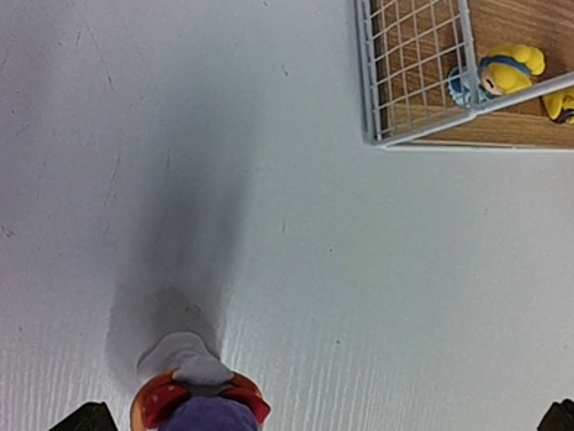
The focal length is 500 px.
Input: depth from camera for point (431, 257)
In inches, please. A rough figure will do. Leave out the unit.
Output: 11
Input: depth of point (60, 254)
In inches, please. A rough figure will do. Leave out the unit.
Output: 8
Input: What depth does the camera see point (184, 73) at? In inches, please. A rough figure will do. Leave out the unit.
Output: 9
